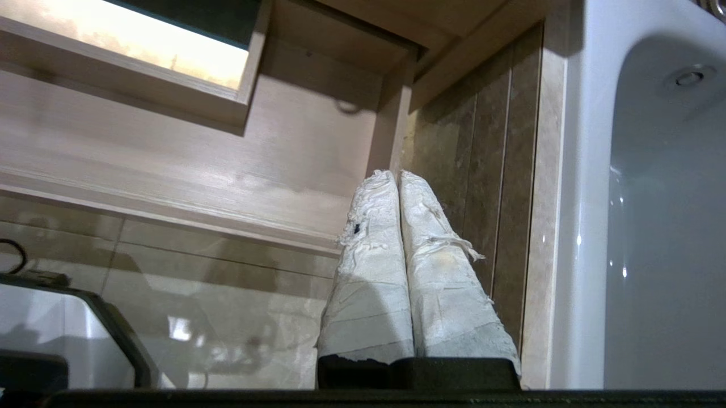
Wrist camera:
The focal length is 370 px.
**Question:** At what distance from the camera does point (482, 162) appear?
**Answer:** 599 millimeters.

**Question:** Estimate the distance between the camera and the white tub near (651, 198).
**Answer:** 976 millimeters.

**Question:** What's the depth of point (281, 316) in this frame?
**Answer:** 899 millimeters.

